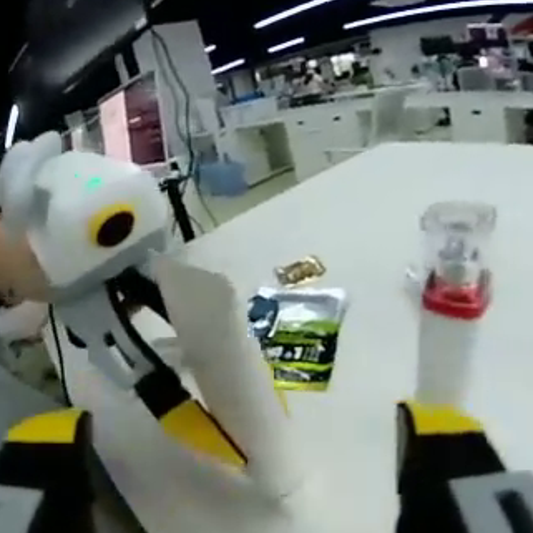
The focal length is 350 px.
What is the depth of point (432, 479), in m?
0.057
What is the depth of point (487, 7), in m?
3.024
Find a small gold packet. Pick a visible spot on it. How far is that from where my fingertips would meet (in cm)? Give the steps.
Where the fingertips would meet: pixel (273, 397), depth ~ 12.8 cm
Small gold packet: pixel (304, 269), depth ~ 48.2 cm
Forward = object depth - fingertip depth = 48.2 - 12.8 = 35.4 cm
Right of the fingertips ~ 7.3 cm
Down from the fingertips ~ -3.5 cm
Distance = sqrt(forward**2 + right**2 + down**2) = sqrt(35.4**2 + 7.3**2 + (-3.5)**2) = 36.3 cm
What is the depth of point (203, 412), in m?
0.161
